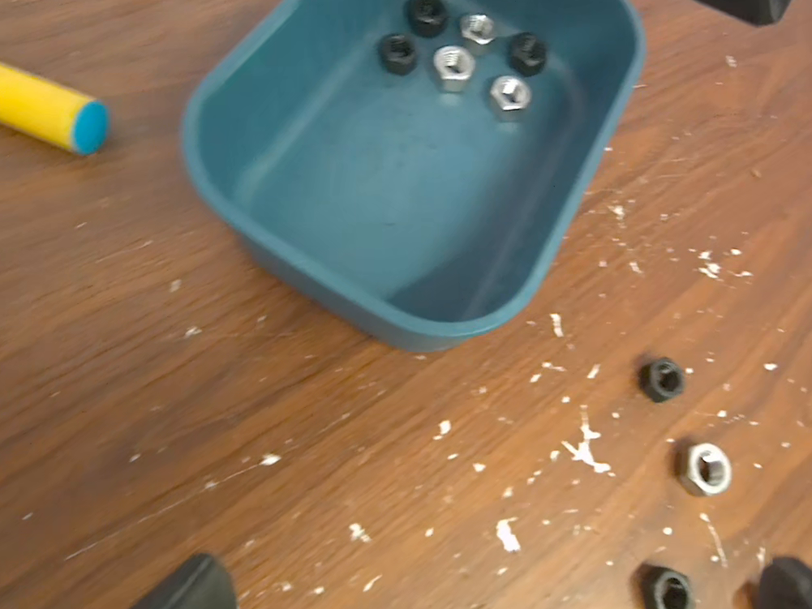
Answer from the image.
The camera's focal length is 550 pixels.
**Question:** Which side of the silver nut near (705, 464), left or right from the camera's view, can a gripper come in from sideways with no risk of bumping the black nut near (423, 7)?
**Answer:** right

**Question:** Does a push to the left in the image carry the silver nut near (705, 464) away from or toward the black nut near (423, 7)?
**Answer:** toward

